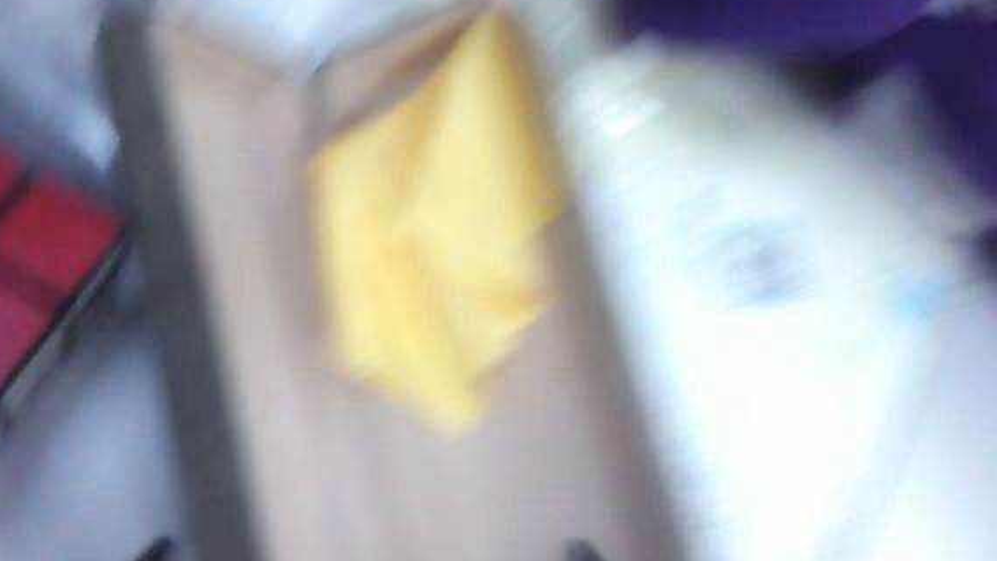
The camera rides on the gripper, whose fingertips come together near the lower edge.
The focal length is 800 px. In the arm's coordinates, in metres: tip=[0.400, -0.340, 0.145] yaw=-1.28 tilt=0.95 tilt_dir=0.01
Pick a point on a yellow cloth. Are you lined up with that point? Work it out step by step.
Yellow cloth: pixel (440, 298)
Going straight down, the gripper lands at: (243, 549)
Error right in the image: about 0.036 m
Error up in the image: about 0.057 m
Image right, in the arm's axes = (cos(yaw), sin(yaw)) = (cos(-1.28), sin(-1.28)) = (0.287, -0.958)
Image up, in the arm's axes = (-sin(yaw), cos(yaw)) = (0.958, 0.287)
Move = error right * image right + error up * image up = 0.036 * (0.287, -0.958) + 0.057 * (0.958, 0.287) = (0.065, -0.018) m
New position = tip + move = (0.400, -0.340) + (0.065, -0.018) = (0.465, -0.358) m
Distance to move = sqrt(0.065^2 + (-0.018)^2) = 0.067 m
Lined up (within 0.02 m)? 0.067 >= 0.02, so no
